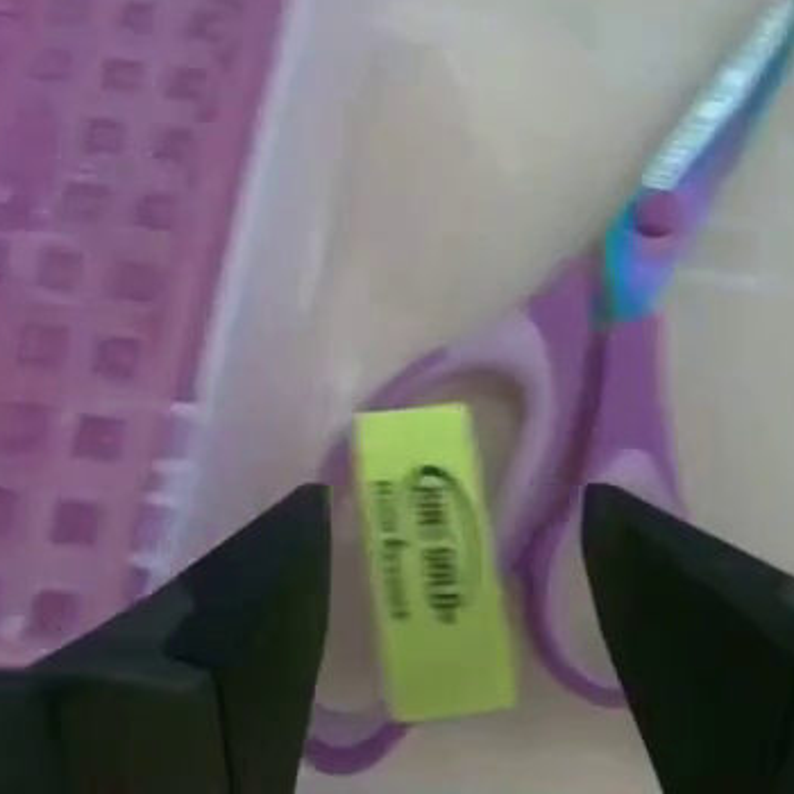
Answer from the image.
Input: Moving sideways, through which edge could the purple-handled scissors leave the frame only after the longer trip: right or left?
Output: left
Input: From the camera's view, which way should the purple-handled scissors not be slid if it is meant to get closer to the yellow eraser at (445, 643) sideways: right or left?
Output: right
